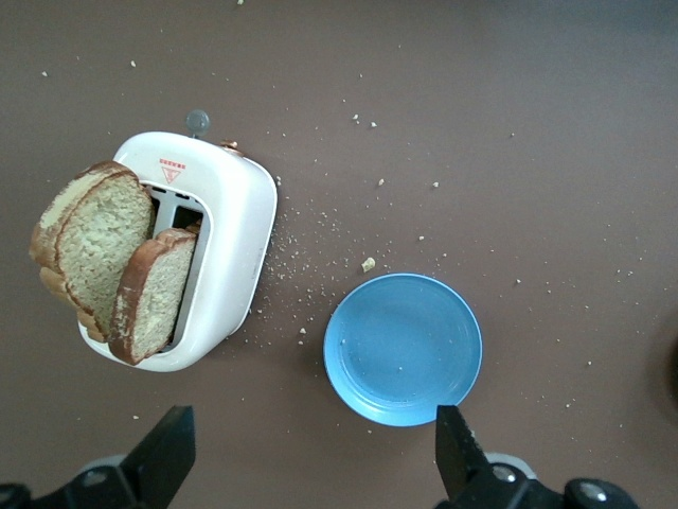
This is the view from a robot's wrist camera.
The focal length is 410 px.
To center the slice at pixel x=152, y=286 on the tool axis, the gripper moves 0.136 m left and 0.028 m up.
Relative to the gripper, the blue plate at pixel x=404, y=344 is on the right.
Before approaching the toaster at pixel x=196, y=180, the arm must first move 0.119 m left and 0.114 m up.
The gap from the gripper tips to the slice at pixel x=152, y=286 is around 0.204 m.
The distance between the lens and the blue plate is 0.528 m.
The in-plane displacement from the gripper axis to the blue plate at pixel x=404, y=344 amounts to 0.088 m right and 0.078 m down.
